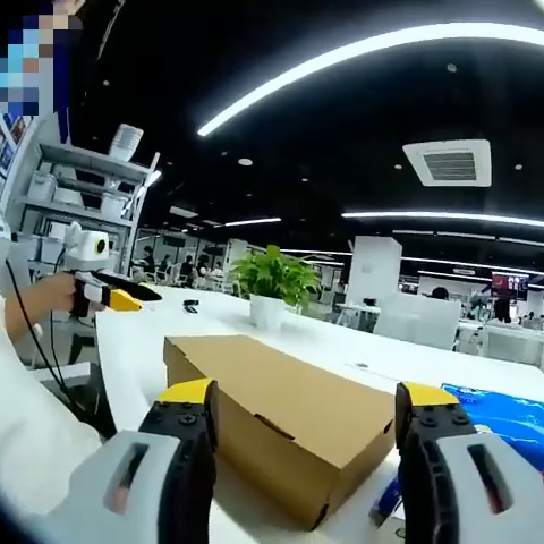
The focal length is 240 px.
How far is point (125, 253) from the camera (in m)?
1.943
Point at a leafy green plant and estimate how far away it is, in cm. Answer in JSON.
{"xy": [273, 274], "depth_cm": 90.3}
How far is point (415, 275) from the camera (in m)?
5.312
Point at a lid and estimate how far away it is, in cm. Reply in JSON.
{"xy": [331, 414], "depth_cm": 18.2}
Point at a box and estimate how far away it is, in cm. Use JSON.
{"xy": [306, 431], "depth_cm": 15.0}
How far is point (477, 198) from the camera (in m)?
2.654
